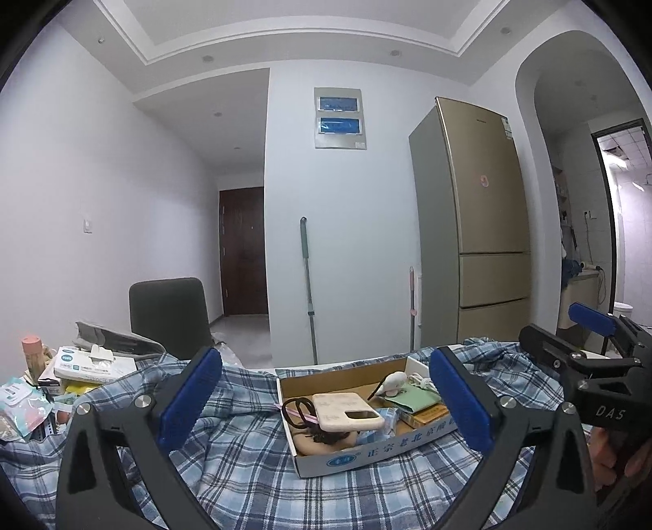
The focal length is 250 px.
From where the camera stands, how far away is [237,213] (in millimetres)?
3958

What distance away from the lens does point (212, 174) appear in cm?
355.2

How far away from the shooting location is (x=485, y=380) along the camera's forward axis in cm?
36.3

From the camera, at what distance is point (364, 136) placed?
1436mm

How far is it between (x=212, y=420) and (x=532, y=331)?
1.187 ft

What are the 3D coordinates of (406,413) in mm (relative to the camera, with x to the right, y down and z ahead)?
(108, 185, 286)

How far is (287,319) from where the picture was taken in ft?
4.802

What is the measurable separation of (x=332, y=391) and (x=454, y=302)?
3.111 ft

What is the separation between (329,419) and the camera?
0.239m

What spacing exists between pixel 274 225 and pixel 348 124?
32.45 inches

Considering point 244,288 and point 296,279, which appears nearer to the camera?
point 296,279

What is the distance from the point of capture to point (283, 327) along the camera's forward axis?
4.805 feet

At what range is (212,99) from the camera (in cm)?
167.3

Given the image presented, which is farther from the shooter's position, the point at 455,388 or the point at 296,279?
the point at 296,279

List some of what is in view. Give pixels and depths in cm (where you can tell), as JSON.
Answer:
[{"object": "tissue box", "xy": [93, 363]}, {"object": "cream phone case", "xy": [346, 412], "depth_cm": 27.1}, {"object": "shallow cardboard box", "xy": [366, 452], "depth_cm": 21.2}, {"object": "small white plush", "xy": [393, 383], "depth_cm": 32.1}, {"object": "blue plaid cloth", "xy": [244, 468], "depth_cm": 20.9}, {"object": "dark chair", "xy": [169, 314], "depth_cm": 88.4}]

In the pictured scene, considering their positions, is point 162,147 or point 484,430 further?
point 162,147

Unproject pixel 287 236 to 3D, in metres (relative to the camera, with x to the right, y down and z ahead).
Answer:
(-0.223, -0.228, 1.445)

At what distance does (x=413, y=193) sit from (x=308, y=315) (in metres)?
1.014
